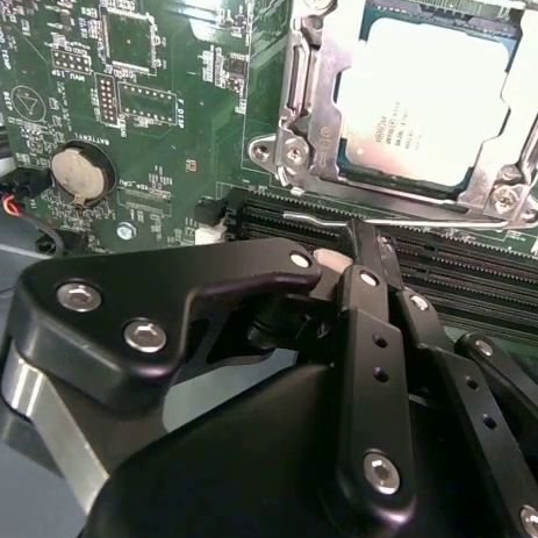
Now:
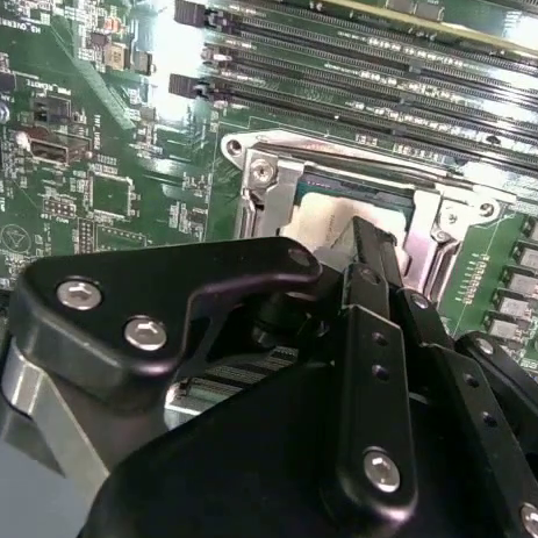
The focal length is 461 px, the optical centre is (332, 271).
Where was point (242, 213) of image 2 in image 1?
[292, 55]
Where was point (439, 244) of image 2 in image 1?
out of view
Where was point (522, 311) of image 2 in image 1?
out of view
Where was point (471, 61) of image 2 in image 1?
out of view
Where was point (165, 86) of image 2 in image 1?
out of view
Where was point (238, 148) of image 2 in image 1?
out of view
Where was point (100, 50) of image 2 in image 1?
out of view
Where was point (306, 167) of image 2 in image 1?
out of view
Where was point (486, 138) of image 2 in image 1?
out of view
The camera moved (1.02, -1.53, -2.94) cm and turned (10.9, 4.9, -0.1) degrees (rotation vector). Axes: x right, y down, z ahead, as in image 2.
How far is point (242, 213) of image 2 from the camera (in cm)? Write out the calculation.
In image 1: (292, 55)
Lens distortion: small
Corrected for the turn = (292, 55) rotated by (-10.9, -4.9, 0.1) degrees = (256, 153)
Shift in y = 153 - 213 = -60 px
Pixels from centre = 153 - 271 = -118 px
Depth = (focal length · move down - pixels from centre · move ahead) / shift = (461 · (-1.53) - (-118) · (-2.94)) / (-60) = (-705.33 - 346.92) / (-60) = -1052.25 / (-60) = 17.5 cm
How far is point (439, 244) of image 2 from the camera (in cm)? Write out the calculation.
In image 1: out of view, so can't triangulate
Estimated depth ≈ 17.2 cm
